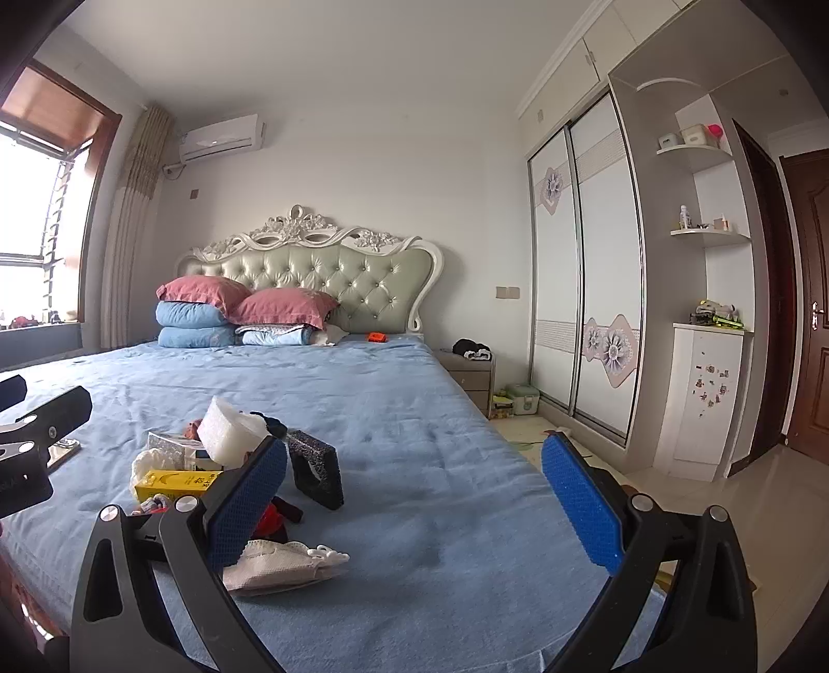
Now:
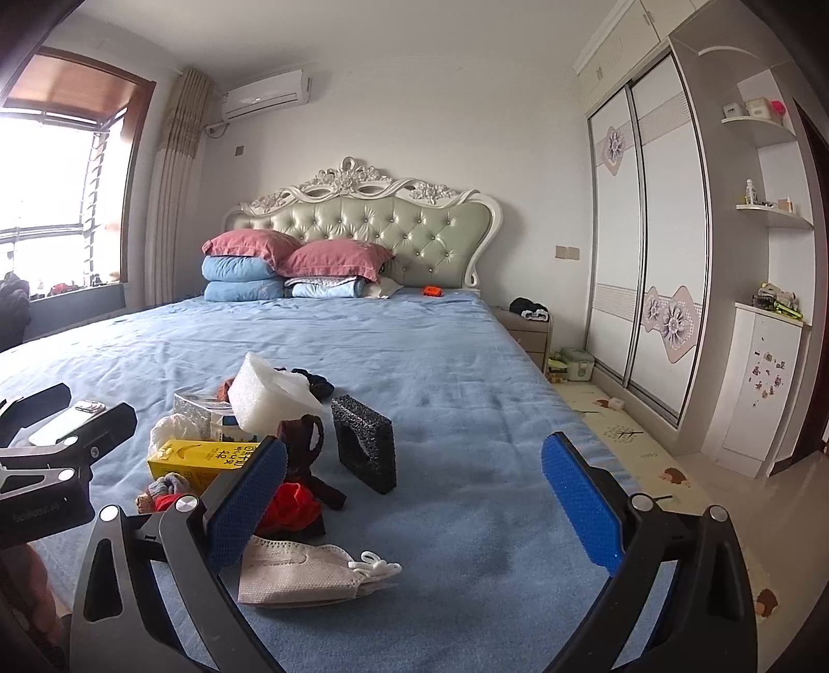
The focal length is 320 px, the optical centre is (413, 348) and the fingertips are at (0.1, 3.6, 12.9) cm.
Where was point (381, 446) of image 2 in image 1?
[328, 469]
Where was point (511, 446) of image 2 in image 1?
[443, 470]
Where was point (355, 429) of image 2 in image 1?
[306, 456]
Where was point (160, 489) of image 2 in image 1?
[151, 506]
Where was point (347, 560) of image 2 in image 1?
[306, 550]
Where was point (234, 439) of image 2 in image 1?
[206, 469]
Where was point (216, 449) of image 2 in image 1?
[193, 476]
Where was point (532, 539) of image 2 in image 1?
[460, 539]
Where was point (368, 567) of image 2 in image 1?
[323, 554]
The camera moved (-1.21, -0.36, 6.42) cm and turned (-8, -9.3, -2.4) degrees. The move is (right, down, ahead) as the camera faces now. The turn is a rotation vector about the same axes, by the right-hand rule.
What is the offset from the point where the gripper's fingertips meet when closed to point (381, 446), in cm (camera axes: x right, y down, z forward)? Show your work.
Match in image 1: (328, 469)
Lens distortion: too large to triangulate
Depth by eye ≈ 22.9 cm
Right of the camera ≈ -2.4 cm
Down from the camera ≈ 7.3 cm
From the fingertips = (right, down, depth) − fingertips = (-2.4, 7.3, 22.9) − (0.1, 3.6, 12.9) = (-2.5, 3.7, 10.0) cm
Between the fingers? no
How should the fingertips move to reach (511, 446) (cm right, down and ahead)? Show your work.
Match in image 1: (443, 470)
Lens distortion: too large to triangulate
Depth by eye ≈ 32.9 cm
Right of the camera ≈ 10.8 cm
Down from the camera ≈ 10.9 cm
From the fingertips = (right, down, depth) − fingertips = (10.8, 10.9, 32.9) − (0.1, 3.6, 12.9) = (10.7, 7.3, 20.0) cm
Between the fingers? no
